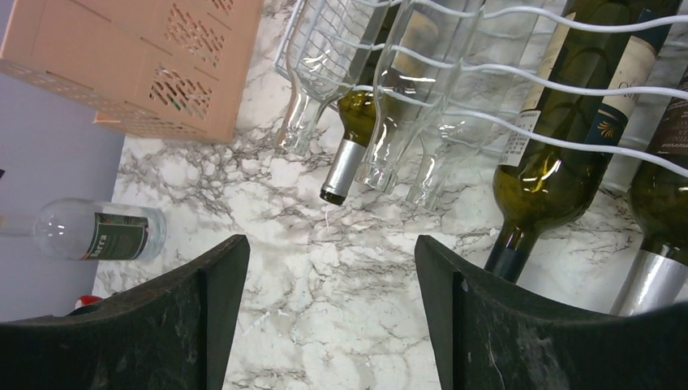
To approach the wine bottle located at column 658, row 192 from its side facing away from the gripper, should you come in from the left or right, in the camera's view?
right
A vertical line starts at the photo's centre and slides sideways. To reach a side edge without ever crossing the wine rack located at column 651, row 91, which way should it slide, right or left?
left
For the peach perforated plastic organizer located at column 147, row 58 to come late in a sideways sweep across the picture, which side should the sweep start on, right or left?
right
